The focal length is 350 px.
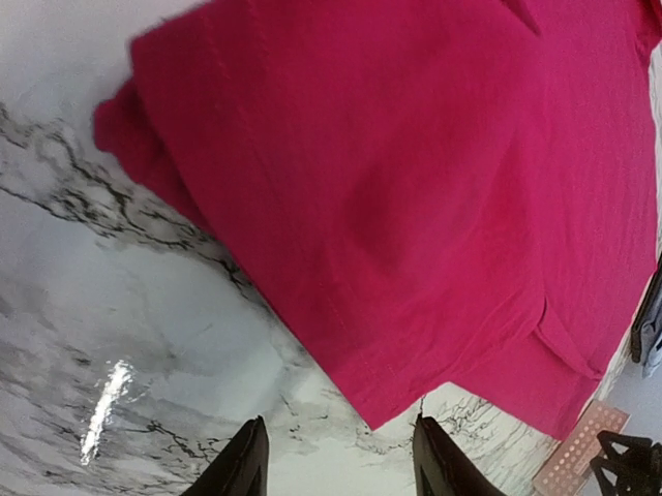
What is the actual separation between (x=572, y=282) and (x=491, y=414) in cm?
11.8

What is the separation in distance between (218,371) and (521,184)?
5.92 inches

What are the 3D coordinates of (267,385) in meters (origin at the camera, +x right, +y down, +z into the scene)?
(-0.026, 0.048, 0.120)

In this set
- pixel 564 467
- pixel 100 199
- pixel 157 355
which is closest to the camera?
pixel 100 199

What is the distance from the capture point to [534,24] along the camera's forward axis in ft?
0.408

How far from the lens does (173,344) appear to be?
98mm

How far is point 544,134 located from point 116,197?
18.5 centimetres

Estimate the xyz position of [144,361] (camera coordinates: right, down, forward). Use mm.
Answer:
(-60, 33, 94)

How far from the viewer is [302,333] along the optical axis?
0.111 meters

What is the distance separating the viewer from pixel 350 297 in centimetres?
11.4

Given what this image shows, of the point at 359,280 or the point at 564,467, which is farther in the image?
the point at 564,467

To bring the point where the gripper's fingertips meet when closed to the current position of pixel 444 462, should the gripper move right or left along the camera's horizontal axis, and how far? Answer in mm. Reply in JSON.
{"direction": "right", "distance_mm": 23}

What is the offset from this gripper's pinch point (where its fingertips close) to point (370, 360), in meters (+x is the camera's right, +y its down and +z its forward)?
(0.012, -0.012, 0.039)

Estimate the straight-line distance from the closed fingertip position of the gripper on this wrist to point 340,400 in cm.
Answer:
4.8

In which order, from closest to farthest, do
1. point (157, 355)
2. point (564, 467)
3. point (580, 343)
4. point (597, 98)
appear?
point (157, 355) → point (597, 98) → point (580, 343) → point (564, 467)

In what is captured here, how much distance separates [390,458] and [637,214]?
370mm

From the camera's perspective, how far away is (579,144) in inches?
6.85

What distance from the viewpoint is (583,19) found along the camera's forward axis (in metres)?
0.146

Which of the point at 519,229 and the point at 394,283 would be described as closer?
the point at 394,283

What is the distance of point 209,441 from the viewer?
0.115 m

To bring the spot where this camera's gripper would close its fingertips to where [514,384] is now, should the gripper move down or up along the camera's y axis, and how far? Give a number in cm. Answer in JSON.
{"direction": "down", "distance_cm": 4.1}

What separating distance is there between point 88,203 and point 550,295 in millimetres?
250

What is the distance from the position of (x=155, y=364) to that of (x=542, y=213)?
0.632ft

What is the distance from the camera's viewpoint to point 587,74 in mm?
162

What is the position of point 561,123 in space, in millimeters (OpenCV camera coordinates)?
(124, -73, 157)

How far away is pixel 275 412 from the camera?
0.412 ft

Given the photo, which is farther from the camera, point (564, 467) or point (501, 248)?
point (564, 467)
